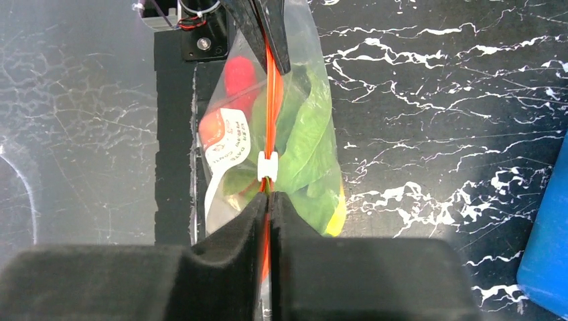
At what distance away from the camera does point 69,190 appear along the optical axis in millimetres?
397

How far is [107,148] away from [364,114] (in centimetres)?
36.0

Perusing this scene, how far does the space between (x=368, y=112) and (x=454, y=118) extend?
0.12m

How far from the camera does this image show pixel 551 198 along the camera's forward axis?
13.47 inches

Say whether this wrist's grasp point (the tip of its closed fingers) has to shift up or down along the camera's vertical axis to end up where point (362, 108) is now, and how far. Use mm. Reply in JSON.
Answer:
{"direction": "up", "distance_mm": 93}

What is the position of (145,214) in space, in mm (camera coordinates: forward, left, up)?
(384, 185, -68)

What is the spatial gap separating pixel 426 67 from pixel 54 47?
0.56 meters

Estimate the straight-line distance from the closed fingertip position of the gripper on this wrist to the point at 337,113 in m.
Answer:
0.28

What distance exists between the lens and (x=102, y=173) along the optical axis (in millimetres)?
399

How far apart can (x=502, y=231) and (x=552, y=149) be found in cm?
13.1

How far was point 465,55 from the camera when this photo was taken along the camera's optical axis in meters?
0.41

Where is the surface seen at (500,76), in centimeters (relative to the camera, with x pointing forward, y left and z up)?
(39.9, -29.9, 12.1)

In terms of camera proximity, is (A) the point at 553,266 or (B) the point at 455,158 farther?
(B) the point at 455,158

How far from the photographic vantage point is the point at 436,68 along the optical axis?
0.41m

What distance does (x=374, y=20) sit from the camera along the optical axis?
423mm

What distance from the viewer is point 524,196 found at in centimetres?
36.7

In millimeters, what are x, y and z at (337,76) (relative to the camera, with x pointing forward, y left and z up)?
(409, -74, 123)

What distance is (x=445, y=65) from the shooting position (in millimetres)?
405

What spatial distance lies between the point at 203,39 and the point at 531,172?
481 mm

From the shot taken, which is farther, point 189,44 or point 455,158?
point 189,44

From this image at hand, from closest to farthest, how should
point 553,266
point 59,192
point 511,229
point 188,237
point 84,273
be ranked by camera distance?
point 84,273
point 188,237
point 553,266
point 511,229
point 59,192

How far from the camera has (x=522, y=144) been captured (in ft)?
1.25

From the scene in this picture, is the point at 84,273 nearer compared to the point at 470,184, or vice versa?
the point at 84,273

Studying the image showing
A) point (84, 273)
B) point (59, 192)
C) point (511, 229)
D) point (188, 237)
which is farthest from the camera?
point (59, 192)

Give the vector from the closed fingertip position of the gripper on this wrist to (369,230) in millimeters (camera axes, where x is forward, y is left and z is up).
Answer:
(218, -116, -68)

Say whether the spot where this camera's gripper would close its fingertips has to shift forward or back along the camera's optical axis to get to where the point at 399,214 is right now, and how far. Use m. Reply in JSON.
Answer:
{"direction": "forward", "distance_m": 0.220}

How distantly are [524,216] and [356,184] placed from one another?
0.700 ft
